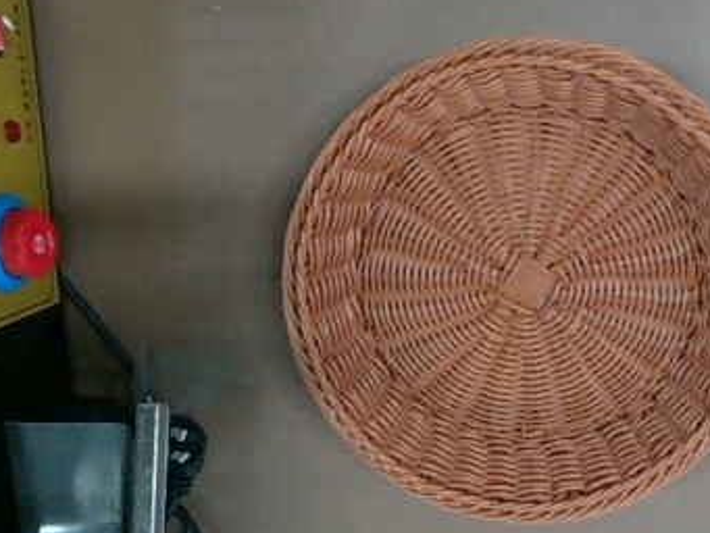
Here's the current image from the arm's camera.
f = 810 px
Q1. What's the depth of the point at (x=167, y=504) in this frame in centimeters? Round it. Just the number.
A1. 58

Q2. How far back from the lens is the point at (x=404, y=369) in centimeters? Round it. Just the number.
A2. 54

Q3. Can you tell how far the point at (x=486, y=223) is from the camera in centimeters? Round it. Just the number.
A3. 51

